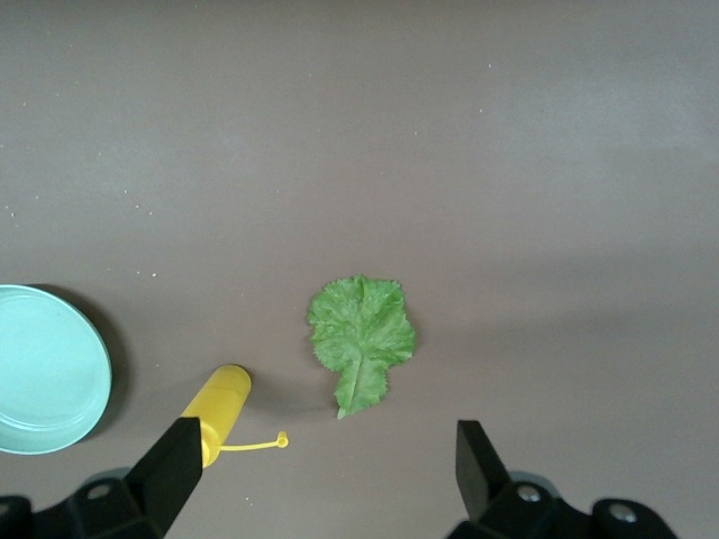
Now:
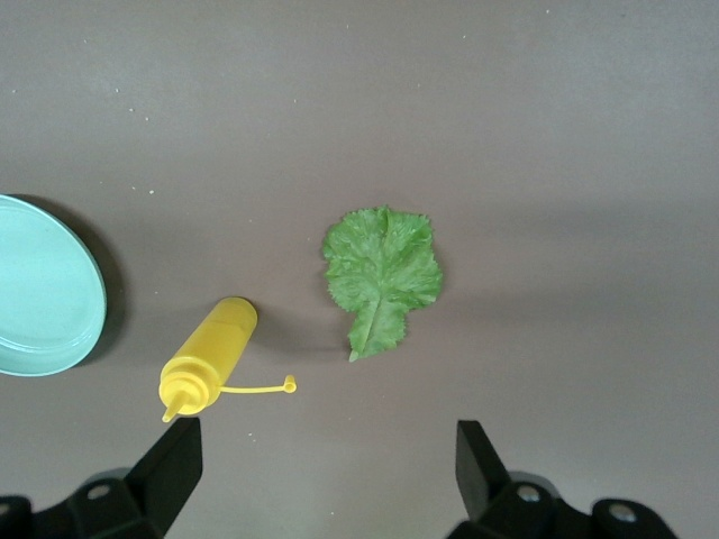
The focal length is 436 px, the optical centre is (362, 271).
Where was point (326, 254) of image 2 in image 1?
[311, 320]
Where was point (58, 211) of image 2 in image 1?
[71, 296]
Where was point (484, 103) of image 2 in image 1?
[437, 184]
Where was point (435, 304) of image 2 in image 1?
[412, 360]
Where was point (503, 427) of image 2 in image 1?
hidden
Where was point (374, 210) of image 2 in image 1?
[351, 279]
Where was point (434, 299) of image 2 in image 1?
[410, 355]
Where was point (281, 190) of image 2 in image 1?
[268, 266]
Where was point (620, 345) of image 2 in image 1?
[583, 386]
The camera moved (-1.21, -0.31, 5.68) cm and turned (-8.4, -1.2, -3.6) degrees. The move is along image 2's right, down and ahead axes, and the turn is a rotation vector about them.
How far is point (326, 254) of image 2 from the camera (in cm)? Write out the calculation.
Same point in image 1: (311, 320)
Lens distortion: small
Corrected for the turn = (311, 320) rotated by (8.4, 1.2, 3.6) degrees = (320, 253)
Shift in x = 320 - 326 = -6 px, too small to triangulate
Estimated depth ≈ 44.2 cm
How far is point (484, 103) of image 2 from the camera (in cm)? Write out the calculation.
Same point in image 1: (437, 184)
Lens distortion: small
Corrected for the turn = (437, 184) rotated by (8.4, 1.2, 3.6) degrees = (457, 120)
Shift in x = 457 - 484 = -27 px
Pixels from centre = 457 - 362 = 95 px
Depth = (focal length × move right - pixels from centre × move ahead) / shift = (436 × (-1.21) - 95 × 5.68) / (-27) = (-527.56 - 539.6) / (-27) = -1067.16 / (-27) = 39.5 cm
